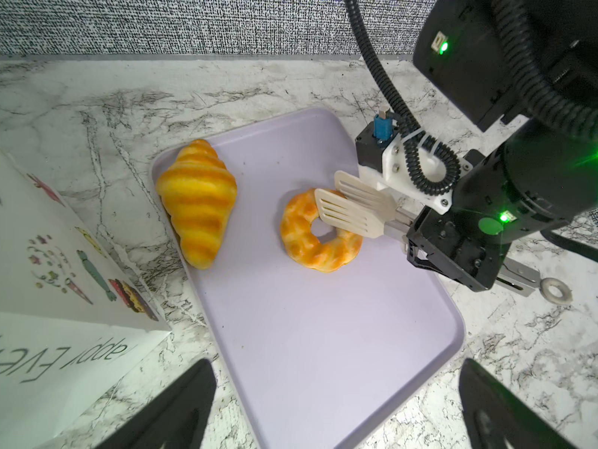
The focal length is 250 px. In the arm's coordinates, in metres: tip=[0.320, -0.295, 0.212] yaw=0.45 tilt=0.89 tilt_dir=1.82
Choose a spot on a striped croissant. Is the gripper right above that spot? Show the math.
Striped croissant: pixel (198, 201)
Where the gripper would land: (289, 354)
Gap right in the picture ≈ -0.108 m
Gap up in the picture ≈ 0.140 m
Picture right, in the arm's axes = (cos(yaw), sin(yaw)) = (cos(0.45), sin(0.45)) = (0.900, 0.435)
Picture up, in the arm's axes = (-sin(yaw), cos(yaw)) = (-0.435, 0.900)
Move = gap right · picture right + gap up · picture up = -0.108 · (0.900, 0.435) + 0.140 · (-0.435, 0.900) = (-0.158, 0.079) m
New position = tip + move = (0.320, -0.295) + (-0.158, 0.079) = (0.162, -0.216) m
Distance to move = √((-0.158)² + 0.079²) = 0.177 m
Lined up (within 0.02 m)? 0.177 ≥ 0.02, so no
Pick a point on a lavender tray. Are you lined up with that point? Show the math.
Lavender tray: pixel (314, 330)
Where the gripper would land: (289, 354)
Gap right in the picture ≈ 0.027 m
Gap up in the picture ≈ 0.022 m
Picture right, in the arm's axes = (cos(yaw), sin(yaw)) = (cos(0.45), sin(0.45)) = (0.900, 0.435)
Picture up, in the arm's axes = (-sin(yaw), cos(yaw)) = (-0.435, 0.900)
Move = gap right · picture right + gap up · picture up = 0.027 · (0.900, 0.435) + 0.022 · (-0.435, 0.900) = (0.015, 0.032) m
New position = tip + move = (0.320, -0.295) + (0.015, 0.032) = (0.335, -0.263) m
Distance to move = √(0.015² + 0.032²) = 0.035 m
Lined up (within 0.02 m)? 0.035 ≥ 0.02, so no
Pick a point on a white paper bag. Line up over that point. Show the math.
White paper bag: pixel (42, 272)
Where the gripper would land: (289, 354)
Gap right in the picture ≈ -0.141 m
Gap up in the picture ≈ 0.043 m
Picture right, in the arm's axes = (cos(yaw), sin(yaw)) = (cos(0.45), sin(0.45)) = (0.900, 0.435)
Picture up, in the arm's axes = (-sin(yaw), cos(yaw)) = (-0.435, 0.900)
Move = gap right · picture right + gap up · picture up = -0.141 · (0.900, 0.435) + 0.043 · (-0.435, 0.900) = (-0.146, -0.023) m
New position = tip + move = (0.320, -0.295) + (-0.146, -0.023) = (0.174, -0.318) m
Distance to move = √((-0.146)² + (-0.023)²) = 0.148 m
Lined up before moving (within 0.02 m)? 0.148 ≥ 0.02, so no
